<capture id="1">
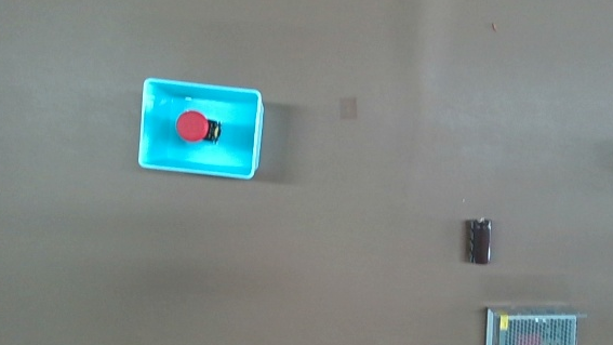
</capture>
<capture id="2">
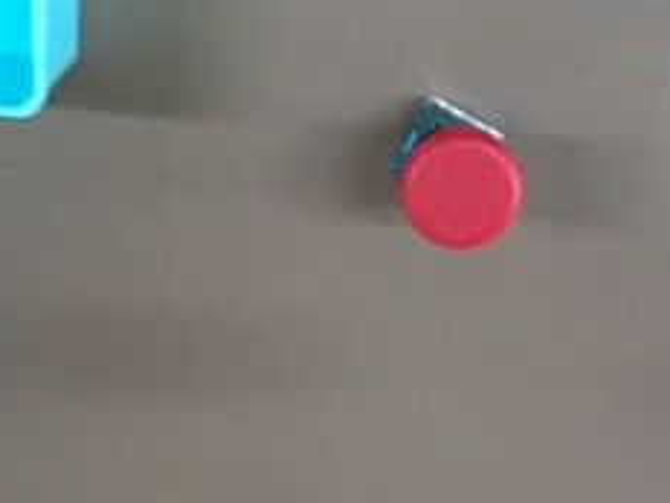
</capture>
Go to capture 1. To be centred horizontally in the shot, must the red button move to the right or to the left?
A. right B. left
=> A. right
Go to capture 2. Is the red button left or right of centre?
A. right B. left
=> A. right
